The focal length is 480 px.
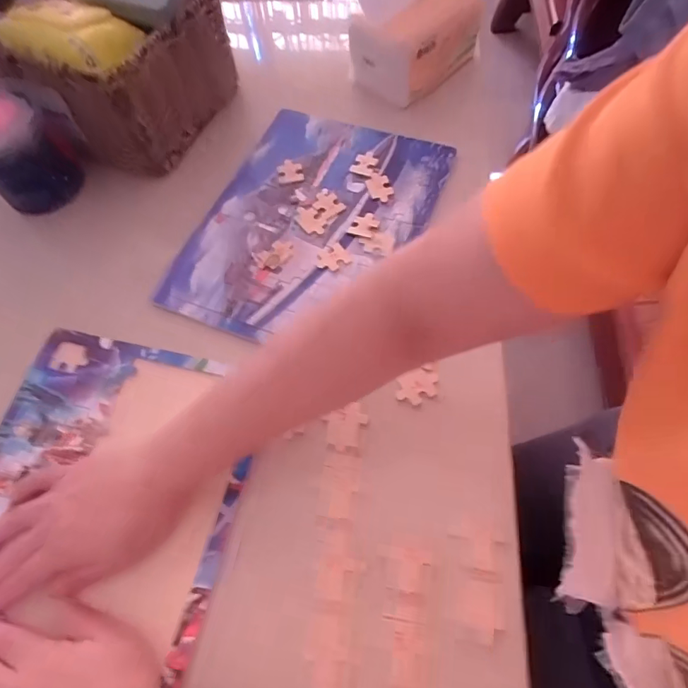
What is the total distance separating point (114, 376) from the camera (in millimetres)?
416

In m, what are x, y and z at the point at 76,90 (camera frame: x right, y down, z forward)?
(-0.254, -0.241, 0.451)

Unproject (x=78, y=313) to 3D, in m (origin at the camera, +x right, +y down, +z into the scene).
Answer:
(-0.320, -0.037, 0.574)

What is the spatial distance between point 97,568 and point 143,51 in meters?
0.446

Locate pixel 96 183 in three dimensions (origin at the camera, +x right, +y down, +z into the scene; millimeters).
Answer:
(-276, -179, 529)

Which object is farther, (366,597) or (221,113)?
(221,113)

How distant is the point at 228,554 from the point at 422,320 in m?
0.223

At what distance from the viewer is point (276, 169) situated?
51.8cm

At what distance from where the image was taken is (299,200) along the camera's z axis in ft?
1.631

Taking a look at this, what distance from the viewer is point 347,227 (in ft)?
1.582

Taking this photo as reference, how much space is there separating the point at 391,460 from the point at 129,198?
0.421 metres

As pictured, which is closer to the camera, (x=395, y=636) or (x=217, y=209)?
(x=395, y=636)

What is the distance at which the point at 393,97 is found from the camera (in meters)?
0.602

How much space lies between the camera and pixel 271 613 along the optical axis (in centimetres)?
32.7

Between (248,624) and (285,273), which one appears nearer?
(248,624)

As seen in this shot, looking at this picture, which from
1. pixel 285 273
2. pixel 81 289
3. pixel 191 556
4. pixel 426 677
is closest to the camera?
pixel 426 677

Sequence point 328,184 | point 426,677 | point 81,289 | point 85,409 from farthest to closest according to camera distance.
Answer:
point 81,289
point 328,184
point 85,409
point 426,677

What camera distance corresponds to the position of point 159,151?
1.666 ft

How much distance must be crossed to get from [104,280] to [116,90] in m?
0.225

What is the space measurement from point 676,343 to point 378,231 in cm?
31.0

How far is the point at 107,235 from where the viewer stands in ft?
1.836

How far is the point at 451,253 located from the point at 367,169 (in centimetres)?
29.5

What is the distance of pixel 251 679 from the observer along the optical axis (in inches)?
12.17
